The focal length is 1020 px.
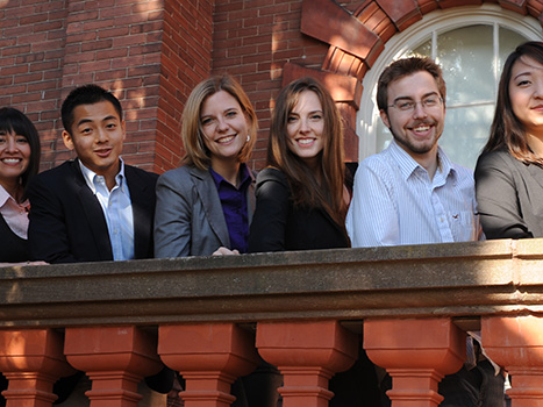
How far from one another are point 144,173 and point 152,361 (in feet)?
4.74

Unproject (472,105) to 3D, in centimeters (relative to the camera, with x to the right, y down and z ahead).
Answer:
(148, -72, 755)

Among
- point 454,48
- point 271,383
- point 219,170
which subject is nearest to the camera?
point 271,383

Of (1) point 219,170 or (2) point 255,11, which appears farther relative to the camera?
(2) point 255,11

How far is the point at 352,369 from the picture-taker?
10.0 ft

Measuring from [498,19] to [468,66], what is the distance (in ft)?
1.33

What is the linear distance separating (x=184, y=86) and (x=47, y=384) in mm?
5115

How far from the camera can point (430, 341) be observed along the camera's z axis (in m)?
2.42

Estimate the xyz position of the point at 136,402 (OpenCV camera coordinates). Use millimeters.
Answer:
(-375, 555, 2823)

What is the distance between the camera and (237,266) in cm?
254

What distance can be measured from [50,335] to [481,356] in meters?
1.29

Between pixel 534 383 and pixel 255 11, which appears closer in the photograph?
pixel 534 383

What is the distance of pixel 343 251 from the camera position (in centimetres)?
245

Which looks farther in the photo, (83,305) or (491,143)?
(491,143)

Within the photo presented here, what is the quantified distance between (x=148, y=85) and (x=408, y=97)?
13.1ft

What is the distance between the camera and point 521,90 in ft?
11.2

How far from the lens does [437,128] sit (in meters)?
3.78

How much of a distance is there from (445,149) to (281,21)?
161 cm

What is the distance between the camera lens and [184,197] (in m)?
3.69

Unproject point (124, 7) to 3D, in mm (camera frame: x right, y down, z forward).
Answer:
(-1115, -1492, 7719)

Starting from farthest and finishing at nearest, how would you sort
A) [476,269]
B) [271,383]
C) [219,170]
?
[219,170] → [271,383] → [476,269]

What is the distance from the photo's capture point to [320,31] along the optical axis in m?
7.72

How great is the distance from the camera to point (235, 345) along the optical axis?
2.62m
